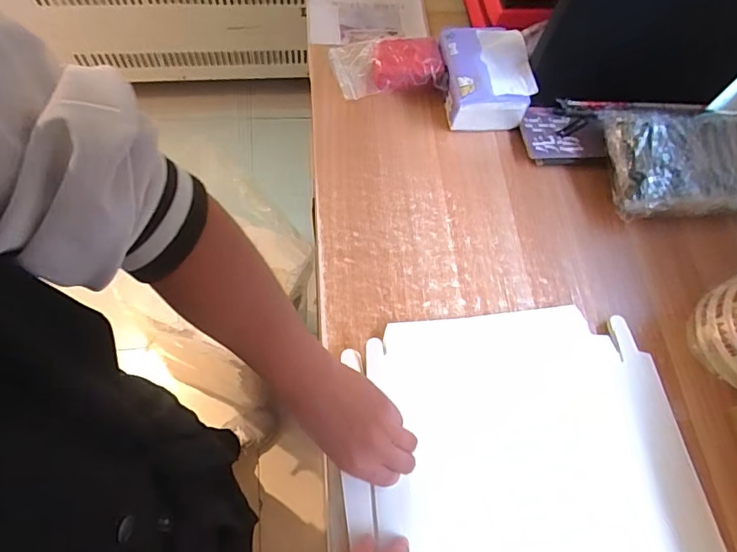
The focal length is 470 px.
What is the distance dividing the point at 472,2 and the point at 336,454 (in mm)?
1024

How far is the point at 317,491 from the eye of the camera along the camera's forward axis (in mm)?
1183

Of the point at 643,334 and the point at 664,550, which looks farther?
the point at 643,334

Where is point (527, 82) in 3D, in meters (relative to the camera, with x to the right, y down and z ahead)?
(0.206, -0.251, 0.604)

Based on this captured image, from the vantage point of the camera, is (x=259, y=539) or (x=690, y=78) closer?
(x=690, y=78)

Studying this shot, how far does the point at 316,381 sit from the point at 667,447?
38.8cm

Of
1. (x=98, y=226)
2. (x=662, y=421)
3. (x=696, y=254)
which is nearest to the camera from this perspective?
(x=98, y=226)

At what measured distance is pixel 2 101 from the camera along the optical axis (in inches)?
7.77

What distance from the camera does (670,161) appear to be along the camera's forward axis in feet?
1.877

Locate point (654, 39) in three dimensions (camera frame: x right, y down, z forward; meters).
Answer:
(0.360, -0.298, 0.589)

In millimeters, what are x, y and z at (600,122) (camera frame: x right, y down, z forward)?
(309, -205, 623)

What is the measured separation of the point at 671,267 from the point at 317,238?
1.431ft

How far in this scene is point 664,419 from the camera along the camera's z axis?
504 millimetres

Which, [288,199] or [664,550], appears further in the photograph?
[288,199]

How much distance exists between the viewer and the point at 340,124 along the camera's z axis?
0.631 metres

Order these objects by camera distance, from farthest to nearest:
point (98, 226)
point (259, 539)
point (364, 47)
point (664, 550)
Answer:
point (259, 539)
point (364, 47)
point (664, 550)
point (98, 226)

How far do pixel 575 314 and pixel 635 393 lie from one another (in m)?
0.103

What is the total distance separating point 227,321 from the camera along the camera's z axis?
350 millimetres

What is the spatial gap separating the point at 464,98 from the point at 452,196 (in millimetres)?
125

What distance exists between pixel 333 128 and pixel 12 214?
18.38 inches

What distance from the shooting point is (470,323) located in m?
0.526

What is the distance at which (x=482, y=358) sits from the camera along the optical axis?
519mm

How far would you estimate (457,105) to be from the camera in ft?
2.002
